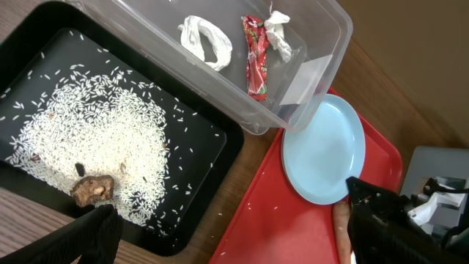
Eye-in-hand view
If the photo were rotated 360 degrees, which side would the black tray at [41, 35] end up on, left or right?
(A) left
(B) right
Answer:
(A) left
Seen through the back of a slide of this image, which side holds the black tray at [41, 35], left or right?
(A) left
(B) right
Answer:
(B) right
